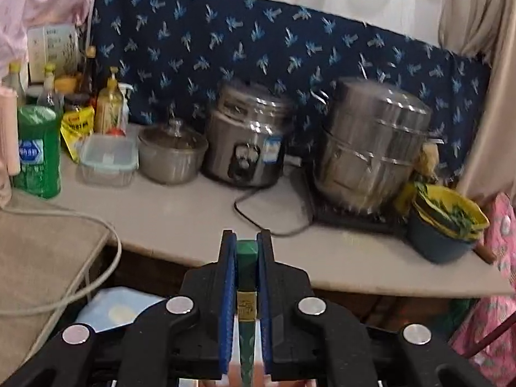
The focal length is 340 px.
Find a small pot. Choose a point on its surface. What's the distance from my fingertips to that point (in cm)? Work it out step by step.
Where the fingertips would meet: pixel (245, 239), depth: about 13.1 cm
Small pot: pixel (170, 150), depth: about 82.4 cm
Ahead = object depth - fingertip depth = 82.4 - 13.1 = 69.3 cm
Right of the fingertips: about -18.8 cm
Down from the fingertips: about -3.6 cm
Total distance = sqrt(ahead^2 + right^2 + down^2) = sqrt(69.3^2 + (-18.8)^2 + (-3.6)^2) = 71.9 cm
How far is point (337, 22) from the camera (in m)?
1.01
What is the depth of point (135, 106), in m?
1.19
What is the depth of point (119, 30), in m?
1.06
